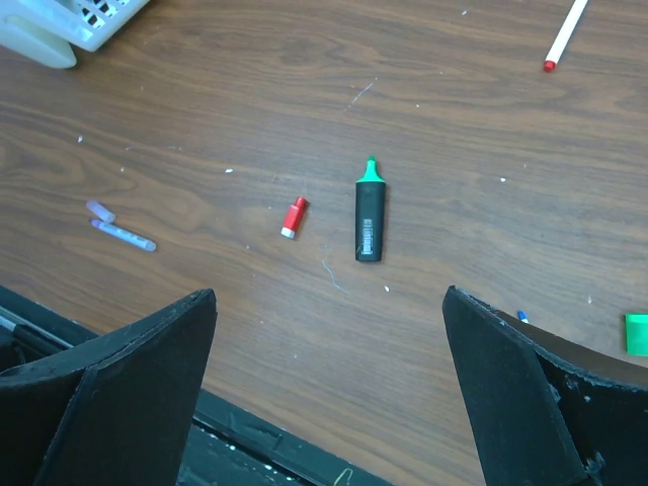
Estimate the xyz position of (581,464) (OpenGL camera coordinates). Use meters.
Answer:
(0.044, -0.038, -0.069)

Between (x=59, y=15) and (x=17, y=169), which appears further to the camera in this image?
(x=17, y=169)

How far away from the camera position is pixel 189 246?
17.28 inches

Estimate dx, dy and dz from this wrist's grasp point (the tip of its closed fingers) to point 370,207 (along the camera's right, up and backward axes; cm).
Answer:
(3.6, 5.6, -21.5)

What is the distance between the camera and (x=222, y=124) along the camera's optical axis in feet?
1.455

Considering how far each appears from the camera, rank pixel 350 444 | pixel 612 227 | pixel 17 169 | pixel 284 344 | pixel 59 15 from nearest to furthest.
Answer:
pixel 612 227 < pixel 350 444 < pixel 284 344 < pixel 59 15 < pixel 17 169

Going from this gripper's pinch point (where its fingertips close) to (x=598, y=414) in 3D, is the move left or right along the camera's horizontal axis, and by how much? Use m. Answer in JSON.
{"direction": "right", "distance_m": 0.044}

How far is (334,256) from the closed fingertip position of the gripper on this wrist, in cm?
23.7

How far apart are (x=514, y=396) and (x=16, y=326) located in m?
0.614

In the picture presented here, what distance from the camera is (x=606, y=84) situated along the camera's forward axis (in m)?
0.329

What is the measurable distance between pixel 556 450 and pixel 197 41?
52.6cm

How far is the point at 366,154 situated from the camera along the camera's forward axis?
0.388 metres

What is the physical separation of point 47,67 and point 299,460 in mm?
605

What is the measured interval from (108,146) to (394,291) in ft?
1.300

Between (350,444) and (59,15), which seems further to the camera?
(59,15)

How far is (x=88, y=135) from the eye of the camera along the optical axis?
0.506 m

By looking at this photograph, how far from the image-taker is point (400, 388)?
0.354 metres

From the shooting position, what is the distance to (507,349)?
96 mm

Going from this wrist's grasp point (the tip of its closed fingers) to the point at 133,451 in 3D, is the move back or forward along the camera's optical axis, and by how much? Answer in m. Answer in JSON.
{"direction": "back", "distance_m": 0.061}

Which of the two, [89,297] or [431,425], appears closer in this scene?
[431,425]

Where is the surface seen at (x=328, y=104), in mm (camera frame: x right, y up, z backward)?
(-4, 147, -406)

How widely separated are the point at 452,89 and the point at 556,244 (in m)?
0.168

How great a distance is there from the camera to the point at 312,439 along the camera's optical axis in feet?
1.226

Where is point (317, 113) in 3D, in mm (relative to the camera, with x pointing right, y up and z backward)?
(-15, 139, -409)

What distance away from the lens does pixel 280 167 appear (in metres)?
0.415

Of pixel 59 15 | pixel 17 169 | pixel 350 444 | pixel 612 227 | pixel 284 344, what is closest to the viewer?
pixel 612 227

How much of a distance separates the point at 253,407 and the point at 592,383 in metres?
0.376
